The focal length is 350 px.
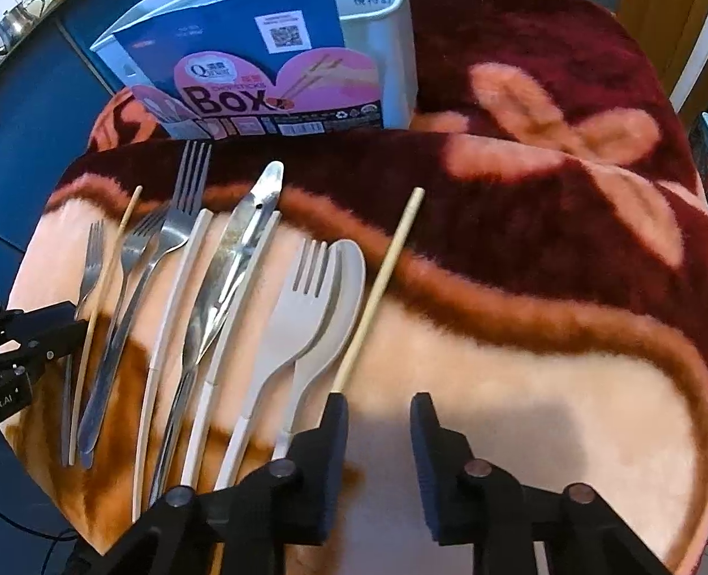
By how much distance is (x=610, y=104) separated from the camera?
0.543ft

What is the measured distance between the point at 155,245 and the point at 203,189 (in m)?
0.046

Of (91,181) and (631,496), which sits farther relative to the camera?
(91,181)

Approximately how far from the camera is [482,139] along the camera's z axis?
0.542ft

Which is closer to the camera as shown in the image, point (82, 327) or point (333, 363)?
point (333, 363)

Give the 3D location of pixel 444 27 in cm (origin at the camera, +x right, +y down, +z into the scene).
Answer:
(6.9, -21.7, 22.0)

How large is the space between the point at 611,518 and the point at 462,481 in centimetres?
3.8

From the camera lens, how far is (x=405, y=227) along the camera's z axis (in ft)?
0.504

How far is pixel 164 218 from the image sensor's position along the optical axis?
7.36 inches

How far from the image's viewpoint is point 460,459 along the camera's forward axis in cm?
7.9

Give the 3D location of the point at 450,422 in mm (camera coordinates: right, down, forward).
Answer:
(36, 51, 120)

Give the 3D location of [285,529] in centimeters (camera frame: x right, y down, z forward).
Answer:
(-1.6, 5.2, 6.1)

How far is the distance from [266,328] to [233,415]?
0.041 m

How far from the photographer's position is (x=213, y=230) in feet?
0.579

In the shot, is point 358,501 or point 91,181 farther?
point 91,181

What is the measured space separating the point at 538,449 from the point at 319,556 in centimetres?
9.8

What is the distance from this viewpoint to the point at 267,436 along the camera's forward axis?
0.132m

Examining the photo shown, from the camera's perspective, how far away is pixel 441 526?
0.061 metres

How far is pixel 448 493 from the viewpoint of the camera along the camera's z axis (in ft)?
0.224

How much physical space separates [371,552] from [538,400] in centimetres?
8.9

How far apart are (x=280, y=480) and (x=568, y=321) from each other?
0.123 metres

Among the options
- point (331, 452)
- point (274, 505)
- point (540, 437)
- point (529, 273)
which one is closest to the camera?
point (274, 505)

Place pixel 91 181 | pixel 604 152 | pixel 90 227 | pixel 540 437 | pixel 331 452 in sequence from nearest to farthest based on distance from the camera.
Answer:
1. pixel 331 452
2. pixel 540 437
3. pixel 604 152
4. pixel 90 227
5. pixel 91 181
